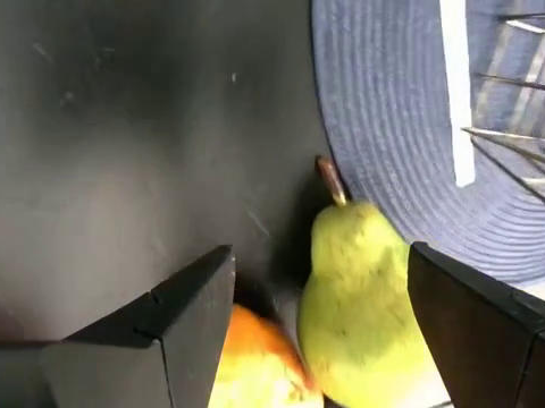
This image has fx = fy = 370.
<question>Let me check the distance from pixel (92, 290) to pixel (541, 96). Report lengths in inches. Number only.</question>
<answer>9.3</answer>
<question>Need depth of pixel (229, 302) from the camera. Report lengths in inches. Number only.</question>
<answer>3.9</answer>
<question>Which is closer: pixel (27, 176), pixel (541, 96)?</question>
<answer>pixel (27, 176)</answer>
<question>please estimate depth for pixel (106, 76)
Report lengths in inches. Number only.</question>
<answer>4.9</answer>
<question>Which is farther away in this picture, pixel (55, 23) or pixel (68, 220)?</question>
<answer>pixel (68, 220)</answer>
